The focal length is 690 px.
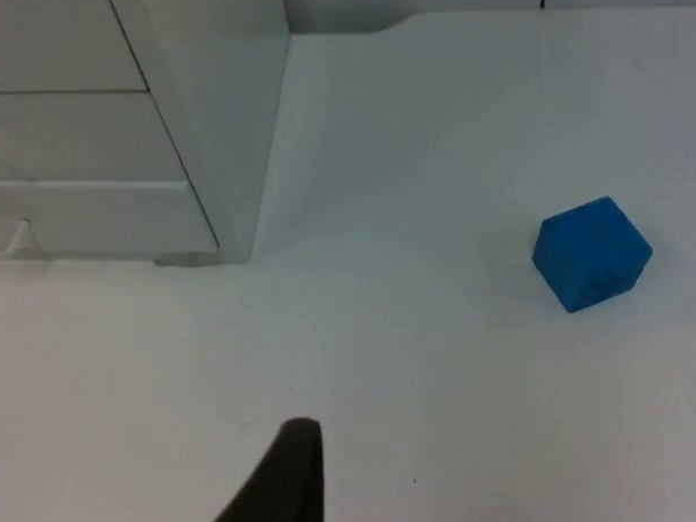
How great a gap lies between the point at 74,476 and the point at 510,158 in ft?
1.281

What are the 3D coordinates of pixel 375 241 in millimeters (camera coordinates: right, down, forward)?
(21, -15, 523)

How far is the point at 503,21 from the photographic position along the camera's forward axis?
0.654m

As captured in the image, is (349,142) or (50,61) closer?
(50,61)

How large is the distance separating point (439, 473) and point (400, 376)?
0.068 metres

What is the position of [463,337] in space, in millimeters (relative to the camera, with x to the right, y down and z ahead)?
(78, 52, 471)

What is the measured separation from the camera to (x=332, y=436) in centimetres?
43.9

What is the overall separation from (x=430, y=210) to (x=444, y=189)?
0.078ft

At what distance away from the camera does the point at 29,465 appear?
44.8 centimetres

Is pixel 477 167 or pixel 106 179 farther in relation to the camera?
pixel 477 167

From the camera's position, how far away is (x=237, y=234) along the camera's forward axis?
49.5 centimetres

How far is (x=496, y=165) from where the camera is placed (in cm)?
55.6

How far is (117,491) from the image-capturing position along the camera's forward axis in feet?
1.420

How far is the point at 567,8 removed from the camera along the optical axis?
0.656m

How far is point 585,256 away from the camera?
1.446 feet

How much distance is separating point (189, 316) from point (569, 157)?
0.318 meters

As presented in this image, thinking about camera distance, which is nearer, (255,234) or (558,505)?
(558,505)
